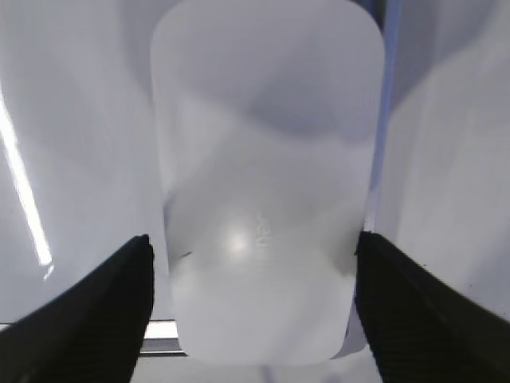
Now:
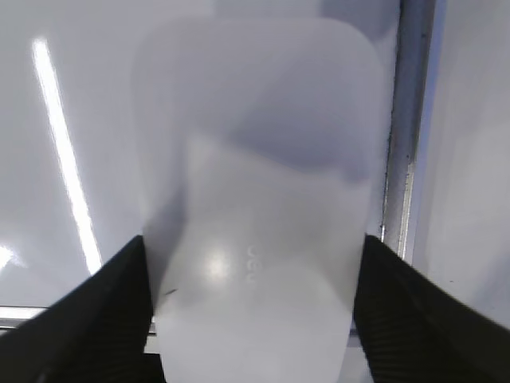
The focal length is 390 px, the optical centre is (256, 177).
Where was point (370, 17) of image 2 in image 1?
out of view
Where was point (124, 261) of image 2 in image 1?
on the gripper
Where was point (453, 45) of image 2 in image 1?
out of view
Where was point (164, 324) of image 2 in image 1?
moved
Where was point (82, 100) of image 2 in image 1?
out of view
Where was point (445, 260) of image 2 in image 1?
[414, 238]
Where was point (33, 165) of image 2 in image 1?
out of view
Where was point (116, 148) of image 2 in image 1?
out of view
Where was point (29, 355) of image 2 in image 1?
on the gripper
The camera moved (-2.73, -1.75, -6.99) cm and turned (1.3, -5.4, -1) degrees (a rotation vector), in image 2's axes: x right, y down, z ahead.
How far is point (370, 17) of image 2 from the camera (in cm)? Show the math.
Match in image 1: out of view, so can't triangulate
Depth ≈ 17.5 cm
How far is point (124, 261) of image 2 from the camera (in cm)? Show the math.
Match in image 1: it moves with the camera, so can't triangulate
Depth ≈ 9.8 cm
